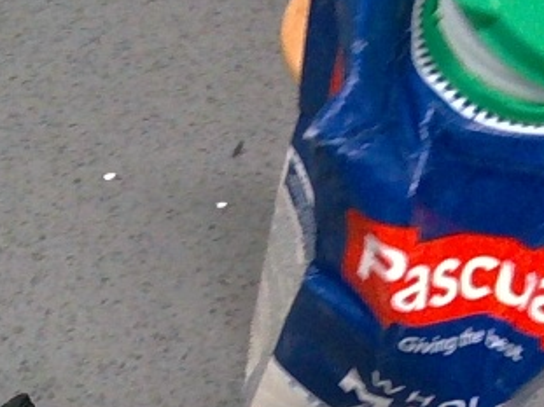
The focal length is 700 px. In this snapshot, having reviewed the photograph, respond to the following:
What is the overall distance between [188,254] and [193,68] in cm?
11.6

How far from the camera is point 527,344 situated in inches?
4.51

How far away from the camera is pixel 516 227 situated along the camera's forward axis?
10.9 centimetres

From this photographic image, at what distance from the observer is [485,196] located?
10.6 centimetres

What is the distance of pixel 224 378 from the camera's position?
26.7 centimetres

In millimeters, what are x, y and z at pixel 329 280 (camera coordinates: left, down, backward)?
(-10, 14, -126)

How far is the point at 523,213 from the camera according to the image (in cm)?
10.7

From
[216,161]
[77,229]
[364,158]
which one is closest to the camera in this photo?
[364,158]

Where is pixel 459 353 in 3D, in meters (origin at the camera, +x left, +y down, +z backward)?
(-0.032, 0.026, -0.117)

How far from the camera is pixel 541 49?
0.09 metres

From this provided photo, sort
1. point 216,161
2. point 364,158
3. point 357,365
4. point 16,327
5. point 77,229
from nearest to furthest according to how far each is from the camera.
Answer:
1. point 364,158
2. point 357,365
3. point 16,327
4. point 77,229
5. point 216,161

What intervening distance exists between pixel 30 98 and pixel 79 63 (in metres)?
0.03

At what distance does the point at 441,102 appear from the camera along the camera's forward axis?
102 mm

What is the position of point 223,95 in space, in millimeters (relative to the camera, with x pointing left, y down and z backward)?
(25, -54, -363)

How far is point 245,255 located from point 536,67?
0.22 metres

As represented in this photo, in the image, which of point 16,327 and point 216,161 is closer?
point 16,327

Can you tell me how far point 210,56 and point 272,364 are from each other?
0.25 meters

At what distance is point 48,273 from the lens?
290mm

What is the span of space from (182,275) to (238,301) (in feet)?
0.09

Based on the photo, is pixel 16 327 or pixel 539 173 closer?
pixel 539 173

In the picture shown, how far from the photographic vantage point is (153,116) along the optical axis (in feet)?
1.15

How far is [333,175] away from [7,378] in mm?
203

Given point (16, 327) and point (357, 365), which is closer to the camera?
point (357, 365)
